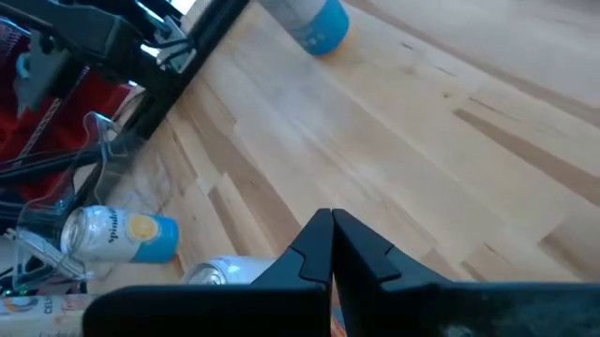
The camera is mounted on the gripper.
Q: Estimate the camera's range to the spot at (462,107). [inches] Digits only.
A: 10.4
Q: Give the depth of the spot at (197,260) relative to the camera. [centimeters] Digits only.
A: 39.7
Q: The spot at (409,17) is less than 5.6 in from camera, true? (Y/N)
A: N
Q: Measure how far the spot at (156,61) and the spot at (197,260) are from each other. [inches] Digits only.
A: 13.3
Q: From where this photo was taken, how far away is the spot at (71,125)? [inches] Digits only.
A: 81.1
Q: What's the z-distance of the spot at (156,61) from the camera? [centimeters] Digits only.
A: 50.7
